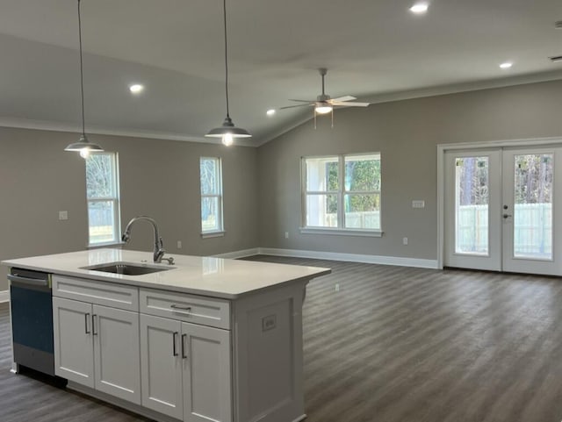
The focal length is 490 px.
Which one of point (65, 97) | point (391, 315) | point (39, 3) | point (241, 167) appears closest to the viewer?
point (39, 3)

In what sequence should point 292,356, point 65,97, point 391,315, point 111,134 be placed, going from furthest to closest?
point 111,134 > point 65,97 > point 391,315 > point 292,356

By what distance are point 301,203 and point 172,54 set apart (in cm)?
504

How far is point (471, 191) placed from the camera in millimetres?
8039

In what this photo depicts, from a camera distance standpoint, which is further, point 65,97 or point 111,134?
point 111,134

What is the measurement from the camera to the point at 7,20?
4305 millimetres

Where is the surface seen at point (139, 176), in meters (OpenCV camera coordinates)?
(-2.36, -0.57, 8.22)

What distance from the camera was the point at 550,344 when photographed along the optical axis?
4.36 m

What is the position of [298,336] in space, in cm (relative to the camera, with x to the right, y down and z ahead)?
(10, 77, 302)

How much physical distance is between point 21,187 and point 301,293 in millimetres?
5151

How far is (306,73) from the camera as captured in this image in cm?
674

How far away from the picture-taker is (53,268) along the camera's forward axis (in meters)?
3.63

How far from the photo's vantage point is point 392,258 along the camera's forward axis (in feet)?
29.0

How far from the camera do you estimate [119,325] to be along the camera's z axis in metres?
3.18

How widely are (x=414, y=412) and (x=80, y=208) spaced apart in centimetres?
589

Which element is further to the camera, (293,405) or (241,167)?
(241,167)

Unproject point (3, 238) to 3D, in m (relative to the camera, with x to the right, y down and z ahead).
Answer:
(-3.61, 0.36, 6.44)

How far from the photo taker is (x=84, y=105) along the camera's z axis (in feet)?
22.1

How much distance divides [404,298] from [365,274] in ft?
5.77

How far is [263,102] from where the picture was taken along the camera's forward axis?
8.44 m

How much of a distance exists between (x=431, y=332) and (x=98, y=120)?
5.53m

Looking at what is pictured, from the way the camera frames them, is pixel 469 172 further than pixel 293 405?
Yes

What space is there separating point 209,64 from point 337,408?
14.3 feet
